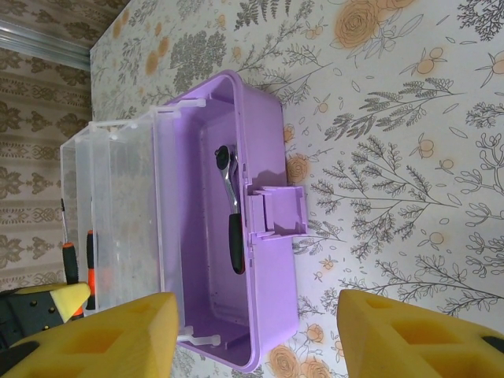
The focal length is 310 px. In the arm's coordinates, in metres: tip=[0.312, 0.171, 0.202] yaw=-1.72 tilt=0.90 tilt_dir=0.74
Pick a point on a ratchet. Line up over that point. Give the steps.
Ratchet: at (236, 244)
Spot straight below the gripper: (432, 248)
Offset right in the image ≈ -0.190 m
Offset up in the image ≈ -0.005 m
Image right, in the arm's axes = (cos(yaw), sin(yaw)) = (cos(-1.72), sin(-1.72)) = (-0.149, -0.989)
Image up, in the arm's axes = (-sin(yaw), cos(yaw)) = (0.989, -0.149)
Move = offset right * image right + offset up * image up = -0.190 * (-0.149, -0.989) + (-0.005) * (0.989, -0.149) = (0.023, 0.189) m
Goal = tip + move = (0.312, 0.171) + (0.023, 0.189) = (0.335, 0.360) m
Length of the move = sqrt(0.023^2 + 0.189^2) = 0.190 m
Lined up before the move (within 0.02 m)? 0.190 >= 0.02, so no
